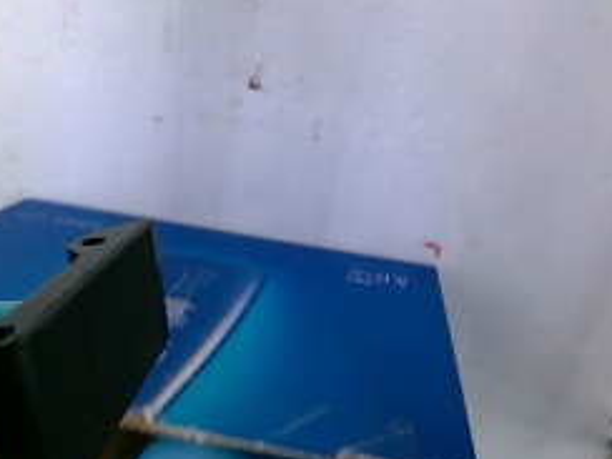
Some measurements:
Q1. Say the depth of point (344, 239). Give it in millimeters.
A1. Its depth is about 319 millimeters.

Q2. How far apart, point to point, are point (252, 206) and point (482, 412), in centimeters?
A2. My estimate is 20.0 centimeters.

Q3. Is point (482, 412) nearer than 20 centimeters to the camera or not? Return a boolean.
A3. false

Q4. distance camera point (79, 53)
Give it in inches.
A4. Maybe 11.9 inches.

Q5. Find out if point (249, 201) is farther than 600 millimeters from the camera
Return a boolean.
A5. false

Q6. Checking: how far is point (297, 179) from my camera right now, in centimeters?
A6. Point (297, 179) sits about 31.0 centimeters away.

